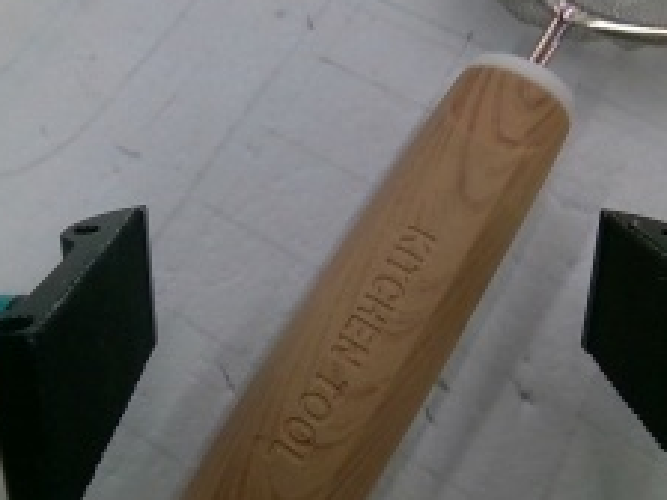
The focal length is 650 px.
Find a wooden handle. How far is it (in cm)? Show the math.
Position in the image: (308, 438)
Opposite edges: (303, 304), (433, 382)
Span in the image = √((433 − 303)² + (382 − 304)²) = 152 px
True span ≈ 2.2 cm
Distance = focal length × true span / span in the image = 650 × 2.2 / 152 = 9.4 cm
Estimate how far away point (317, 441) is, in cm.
8.7
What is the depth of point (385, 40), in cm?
13.5
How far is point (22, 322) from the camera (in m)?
0.07
